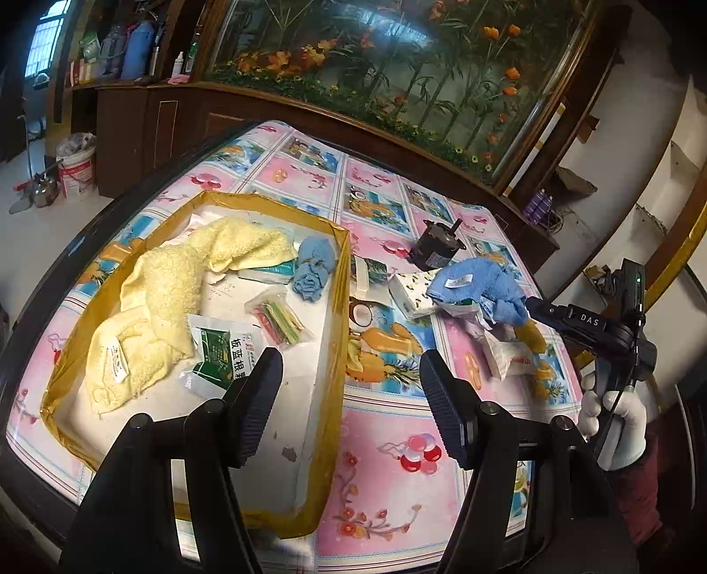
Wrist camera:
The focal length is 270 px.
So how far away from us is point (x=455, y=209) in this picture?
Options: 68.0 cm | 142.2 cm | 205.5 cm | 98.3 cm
68.0 cm
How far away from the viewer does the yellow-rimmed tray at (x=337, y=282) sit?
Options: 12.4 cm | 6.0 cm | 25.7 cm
25.7 cm
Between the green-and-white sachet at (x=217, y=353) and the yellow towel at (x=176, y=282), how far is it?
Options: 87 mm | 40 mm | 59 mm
59 mm
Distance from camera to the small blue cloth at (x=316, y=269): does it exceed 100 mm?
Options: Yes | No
Yes
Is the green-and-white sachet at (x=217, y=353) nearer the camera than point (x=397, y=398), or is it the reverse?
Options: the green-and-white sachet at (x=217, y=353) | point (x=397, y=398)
the green-and-white sachet at (x=217, y=353)
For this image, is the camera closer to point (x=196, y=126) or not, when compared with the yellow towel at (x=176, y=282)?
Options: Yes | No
No
